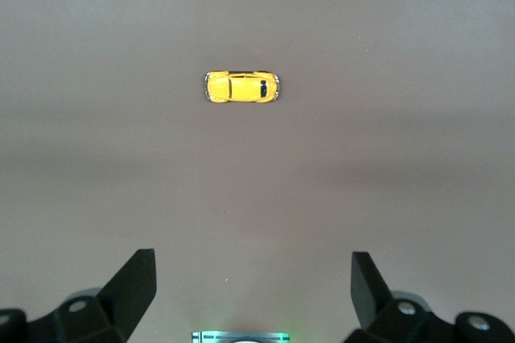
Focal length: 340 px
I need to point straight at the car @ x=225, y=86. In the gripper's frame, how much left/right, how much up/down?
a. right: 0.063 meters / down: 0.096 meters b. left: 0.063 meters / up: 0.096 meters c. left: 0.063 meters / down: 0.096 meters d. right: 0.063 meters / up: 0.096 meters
b. left: 0.063 meters / up: 0.096 meters
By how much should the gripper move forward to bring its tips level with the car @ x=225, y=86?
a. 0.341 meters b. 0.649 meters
a. 0.341 meters
